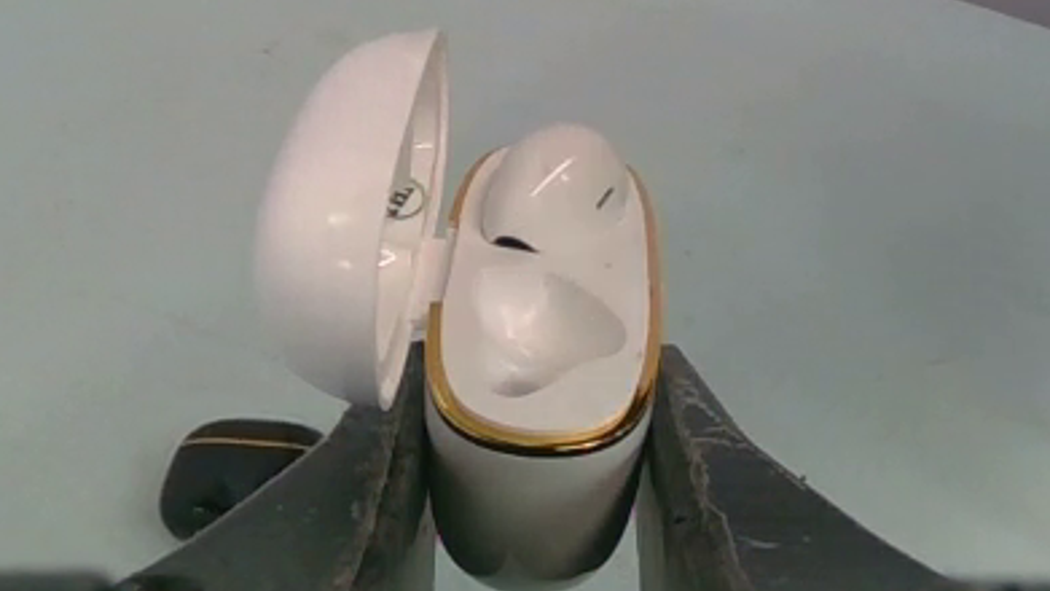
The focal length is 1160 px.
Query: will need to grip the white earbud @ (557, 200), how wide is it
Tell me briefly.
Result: Close to 1.6 cm.
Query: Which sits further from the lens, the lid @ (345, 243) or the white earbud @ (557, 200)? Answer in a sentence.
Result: I'd go with the white earbud.
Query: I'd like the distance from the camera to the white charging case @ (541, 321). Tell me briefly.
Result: Around 11.2 cm.
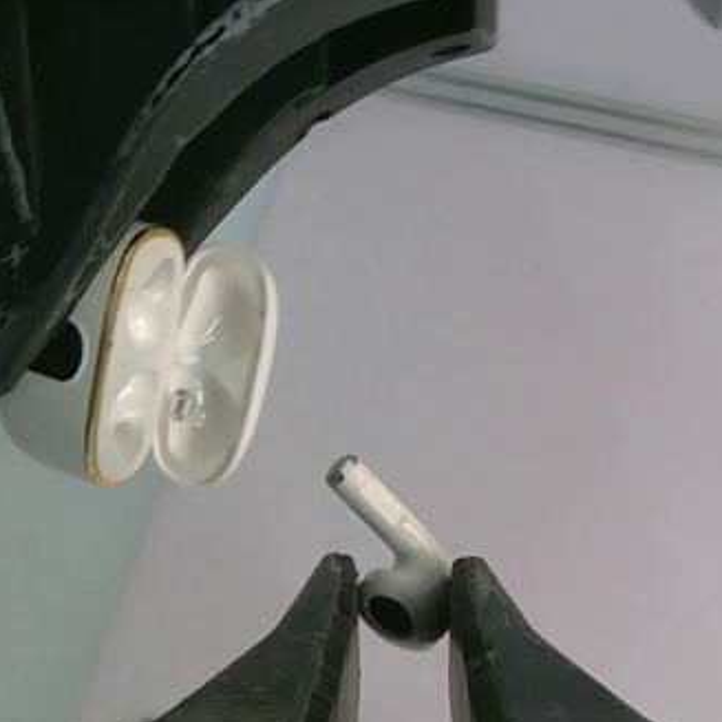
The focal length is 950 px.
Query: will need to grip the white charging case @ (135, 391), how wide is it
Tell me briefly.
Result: Close to 5.6 cm.
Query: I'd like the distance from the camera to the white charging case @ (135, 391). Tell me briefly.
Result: Around 19.0 cm.
